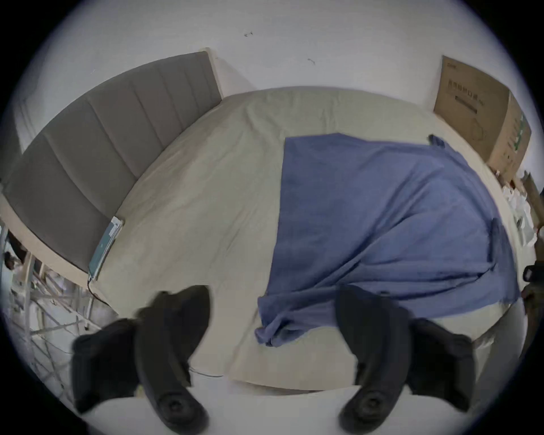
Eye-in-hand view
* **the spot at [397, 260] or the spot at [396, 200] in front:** spot at [397, 260]
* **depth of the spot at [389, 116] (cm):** 41.5
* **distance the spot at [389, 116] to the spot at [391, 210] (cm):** 49.4
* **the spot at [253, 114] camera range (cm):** 49.1
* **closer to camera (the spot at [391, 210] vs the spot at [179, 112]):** spot at [391, 210]
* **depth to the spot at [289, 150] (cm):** 32.2
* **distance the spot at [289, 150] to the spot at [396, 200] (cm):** 23.0
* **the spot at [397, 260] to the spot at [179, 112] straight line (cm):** 81.5
